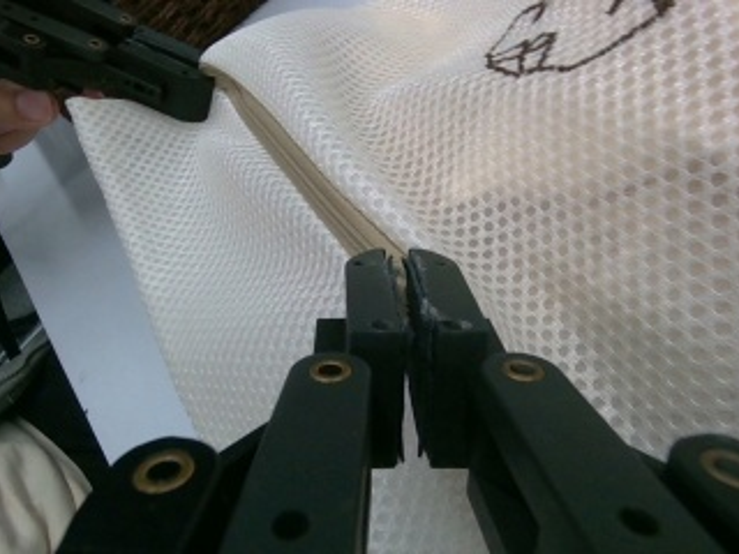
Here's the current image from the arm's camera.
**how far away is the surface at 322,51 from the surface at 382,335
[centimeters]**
16.0 cm.

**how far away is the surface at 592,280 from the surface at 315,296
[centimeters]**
8.5 cm.

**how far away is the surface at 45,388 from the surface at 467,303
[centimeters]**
37.9 cm.

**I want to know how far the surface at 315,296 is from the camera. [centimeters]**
16.5 cm.

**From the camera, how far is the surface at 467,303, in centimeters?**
8.9 cm.

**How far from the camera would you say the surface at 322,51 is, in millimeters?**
203 mm.

